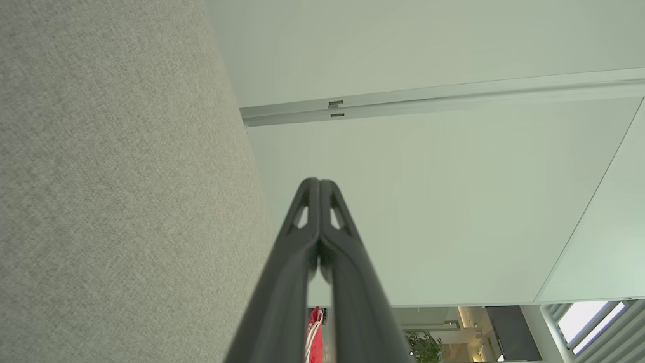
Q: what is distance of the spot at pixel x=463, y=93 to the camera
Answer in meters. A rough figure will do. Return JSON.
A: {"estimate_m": 0.71}
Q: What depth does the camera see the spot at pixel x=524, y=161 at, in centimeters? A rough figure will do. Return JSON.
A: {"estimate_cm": 81}
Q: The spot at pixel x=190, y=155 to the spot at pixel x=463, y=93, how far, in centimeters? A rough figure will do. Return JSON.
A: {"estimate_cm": 64}
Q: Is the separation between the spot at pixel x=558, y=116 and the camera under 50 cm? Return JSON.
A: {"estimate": false}
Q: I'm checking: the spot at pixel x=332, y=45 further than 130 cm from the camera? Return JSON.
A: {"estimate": false}
